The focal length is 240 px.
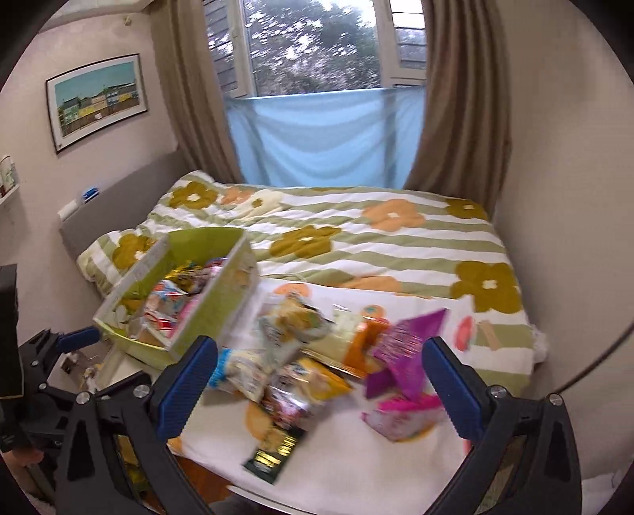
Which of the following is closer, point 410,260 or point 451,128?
point 410,260

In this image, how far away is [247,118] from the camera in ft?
4.582

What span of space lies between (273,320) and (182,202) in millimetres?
1236

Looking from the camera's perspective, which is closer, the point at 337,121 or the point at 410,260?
the point at 410,260

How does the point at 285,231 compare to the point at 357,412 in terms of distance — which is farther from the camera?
the point at 285,231

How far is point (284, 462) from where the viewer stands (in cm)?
24.7

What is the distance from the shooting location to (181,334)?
0.291 metres

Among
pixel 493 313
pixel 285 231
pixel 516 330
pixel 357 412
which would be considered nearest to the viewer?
pixel 357 412

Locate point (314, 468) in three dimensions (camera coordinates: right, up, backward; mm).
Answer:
(-4, -260, -239)

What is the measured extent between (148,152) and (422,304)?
5.852 ft

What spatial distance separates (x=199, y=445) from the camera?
26.4 cm

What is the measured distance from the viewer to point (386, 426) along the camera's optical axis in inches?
9.48

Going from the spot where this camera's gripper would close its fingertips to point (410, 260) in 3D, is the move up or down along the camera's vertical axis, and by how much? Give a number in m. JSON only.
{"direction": "up", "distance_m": 0.066}

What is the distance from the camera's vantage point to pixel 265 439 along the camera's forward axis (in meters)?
0.275

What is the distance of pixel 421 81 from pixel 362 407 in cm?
157.2

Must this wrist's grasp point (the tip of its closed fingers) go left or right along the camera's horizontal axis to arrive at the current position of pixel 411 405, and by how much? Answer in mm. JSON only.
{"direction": "right", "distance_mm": 107}

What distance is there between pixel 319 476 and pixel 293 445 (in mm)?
59

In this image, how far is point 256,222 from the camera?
1.149 meters

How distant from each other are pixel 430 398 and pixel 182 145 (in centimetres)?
191.6

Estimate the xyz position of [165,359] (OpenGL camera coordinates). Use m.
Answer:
(-0.226, -0.135, -0.293)

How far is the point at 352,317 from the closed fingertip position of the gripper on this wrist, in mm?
257

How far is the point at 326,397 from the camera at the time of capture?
0.275 m

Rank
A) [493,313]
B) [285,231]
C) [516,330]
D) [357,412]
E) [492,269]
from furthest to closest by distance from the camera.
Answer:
[285,231] → [492,269] → [493,313] → [516,330] → [357,412]

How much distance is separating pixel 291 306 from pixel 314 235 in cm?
64.8

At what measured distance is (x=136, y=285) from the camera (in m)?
0.437

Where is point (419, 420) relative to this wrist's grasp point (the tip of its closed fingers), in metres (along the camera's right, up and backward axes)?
(0.126, -0.151, -0.109)

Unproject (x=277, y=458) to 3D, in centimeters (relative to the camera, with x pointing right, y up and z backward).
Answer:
(-5.3, -25.4, -25.1)
